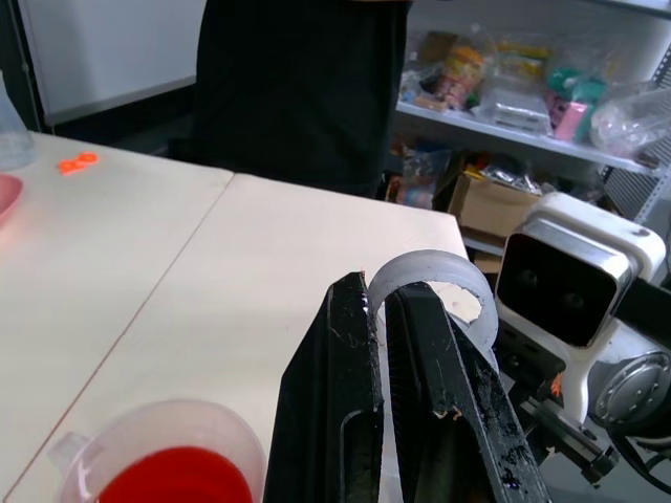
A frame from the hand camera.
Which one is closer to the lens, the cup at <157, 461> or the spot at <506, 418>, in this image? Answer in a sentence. The spot at <506, 418> is the nearer one.
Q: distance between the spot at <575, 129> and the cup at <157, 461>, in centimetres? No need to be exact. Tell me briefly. Looks like 161 centimetres.
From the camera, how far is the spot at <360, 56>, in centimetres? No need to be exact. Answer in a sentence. I'd estimate 79 centimetres.
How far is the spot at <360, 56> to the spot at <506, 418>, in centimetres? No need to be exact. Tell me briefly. Close to 83 centimetres.
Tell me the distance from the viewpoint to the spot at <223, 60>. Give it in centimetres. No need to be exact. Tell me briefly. About 80 centimetres from the camera.
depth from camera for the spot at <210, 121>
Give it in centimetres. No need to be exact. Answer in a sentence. It's roughly 81 centimetres from the lens.
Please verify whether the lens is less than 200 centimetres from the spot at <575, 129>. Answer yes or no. Yes
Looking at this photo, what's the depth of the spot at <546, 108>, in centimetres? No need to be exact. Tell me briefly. 147 centimetres or so.
